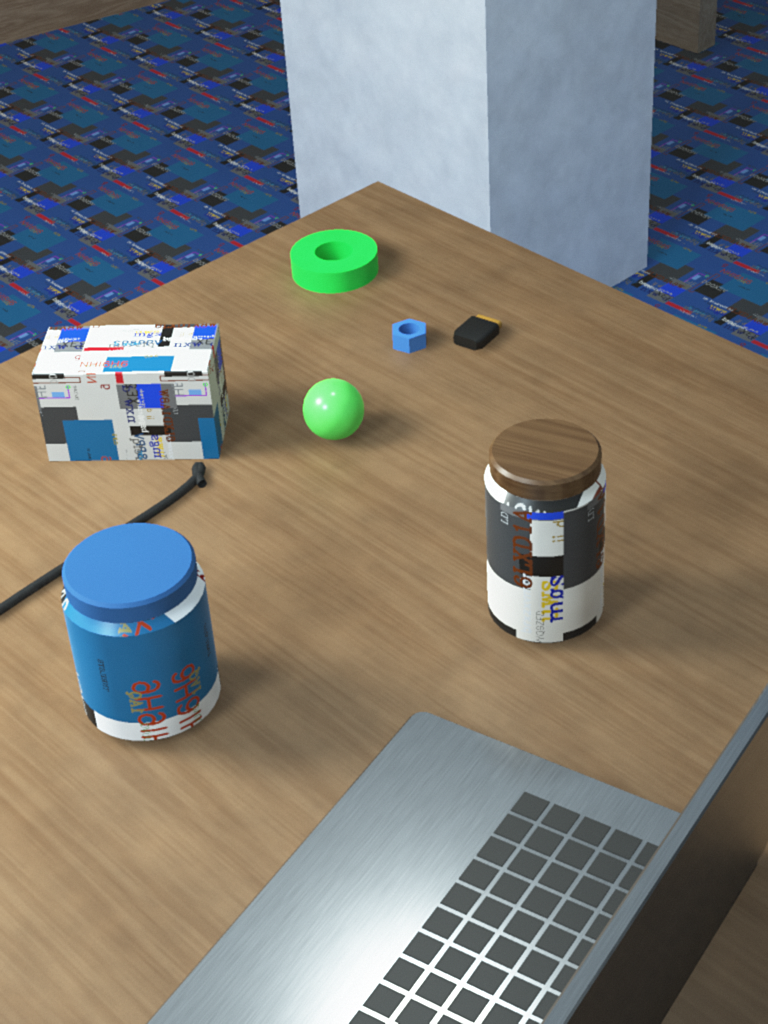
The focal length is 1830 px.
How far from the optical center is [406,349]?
1.418 m

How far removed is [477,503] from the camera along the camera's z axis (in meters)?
1.263

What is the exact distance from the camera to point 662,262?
289.7cm

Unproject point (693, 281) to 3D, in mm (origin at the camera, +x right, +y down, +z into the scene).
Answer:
(480, -358, 2846)

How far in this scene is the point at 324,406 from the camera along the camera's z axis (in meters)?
1.304

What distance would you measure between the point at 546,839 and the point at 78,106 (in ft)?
8.964

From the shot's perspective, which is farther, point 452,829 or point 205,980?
point 452,829

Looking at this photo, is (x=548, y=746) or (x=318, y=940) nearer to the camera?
(x=318, y=940)

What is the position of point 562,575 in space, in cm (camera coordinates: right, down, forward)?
(10.8, 3.8, 110.6)

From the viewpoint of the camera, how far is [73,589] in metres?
1.043

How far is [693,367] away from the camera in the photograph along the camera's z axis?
1.382 metres

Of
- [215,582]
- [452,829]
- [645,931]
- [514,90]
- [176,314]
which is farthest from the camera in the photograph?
[514,90]

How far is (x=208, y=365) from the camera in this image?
50.45 inches

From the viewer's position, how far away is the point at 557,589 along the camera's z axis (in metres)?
1.112

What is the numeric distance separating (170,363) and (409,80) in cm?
138.0

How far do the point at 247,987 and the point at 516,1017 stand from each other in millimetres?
138

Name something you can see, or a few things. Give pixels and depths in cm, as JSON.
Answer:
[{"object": "box", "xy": [132, 392], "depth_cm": 128.9}, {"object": "plug", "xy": [476, 332], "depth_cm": 141.6}]

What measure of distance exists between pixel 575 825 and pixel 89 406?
1.620 feet
